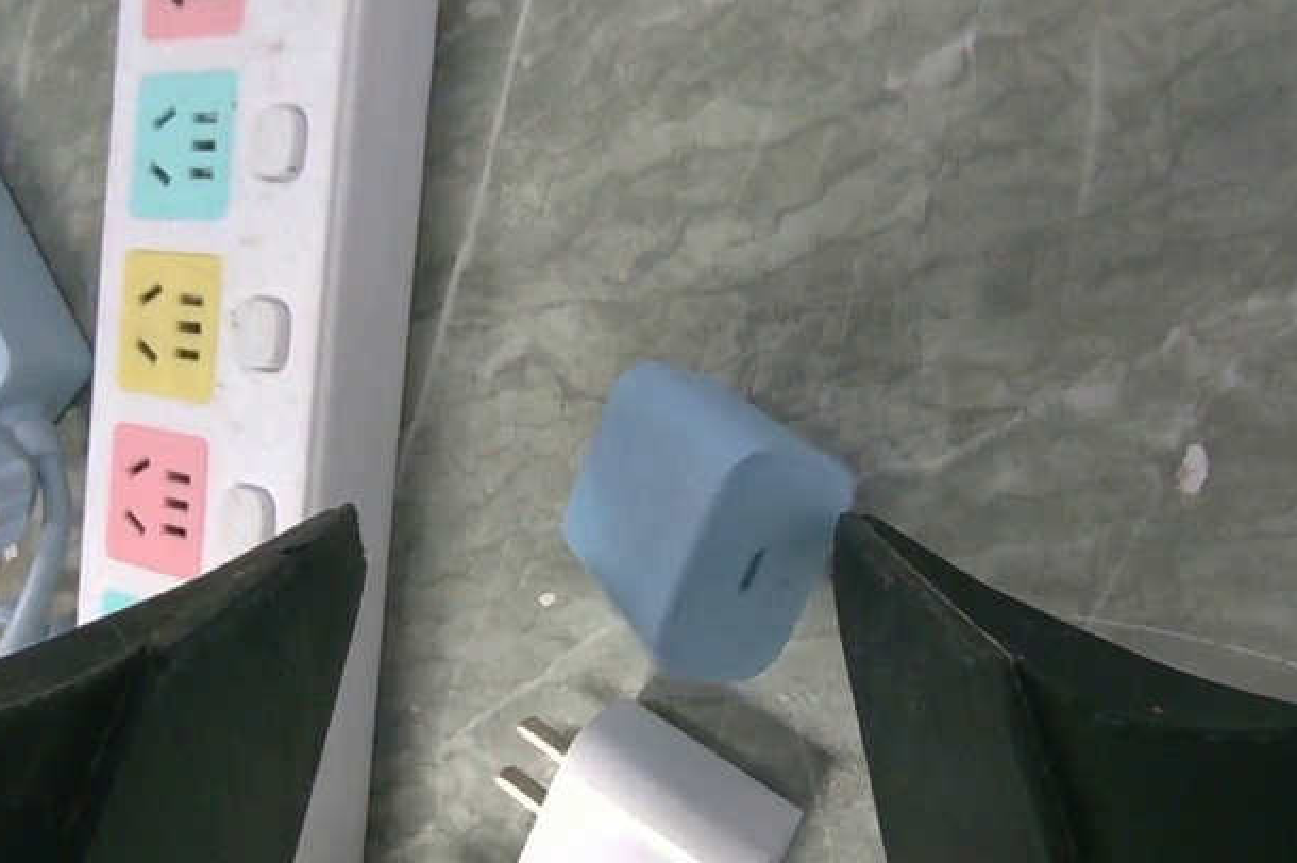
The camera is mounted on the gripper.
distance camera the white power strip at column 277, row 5 20.0 cm
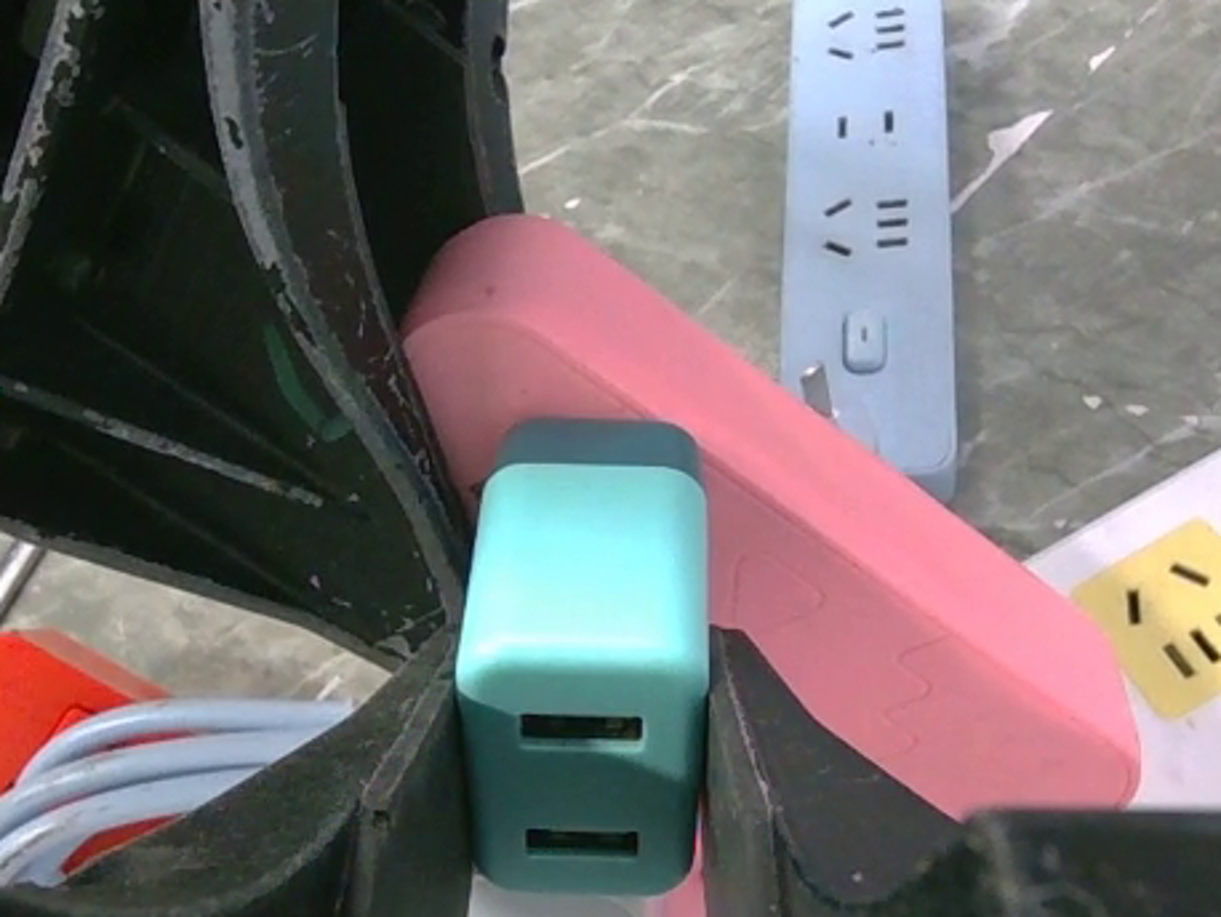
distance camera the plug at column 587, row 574 12.2 cm
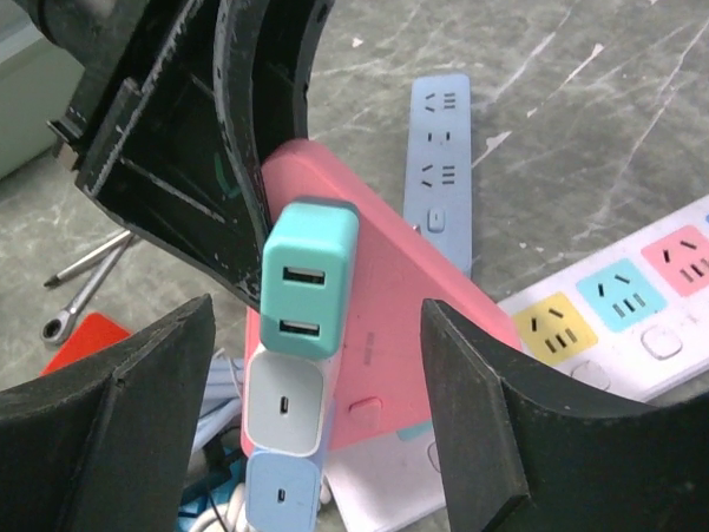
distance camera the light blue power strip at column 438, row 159 35.3 cm
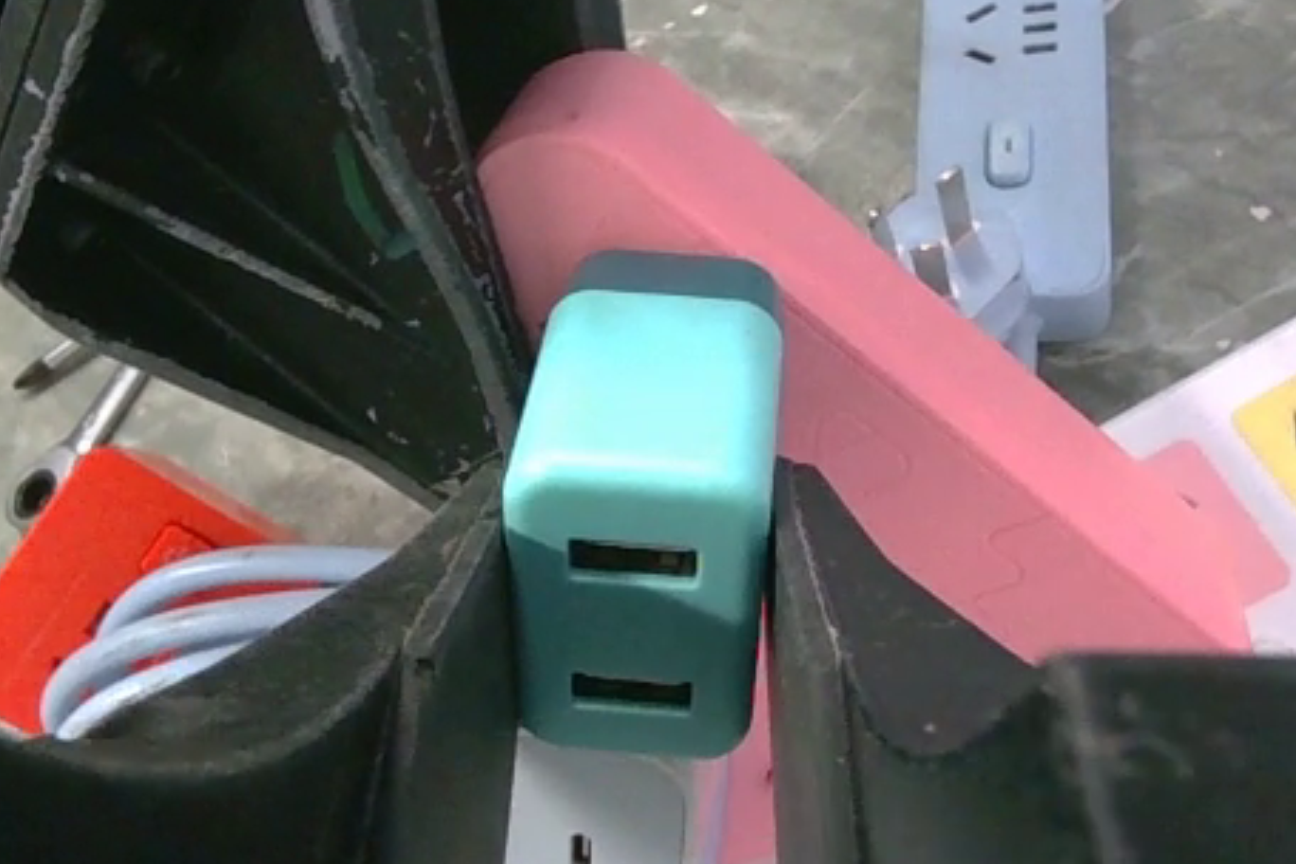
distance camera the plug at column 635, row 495 11.7 cm
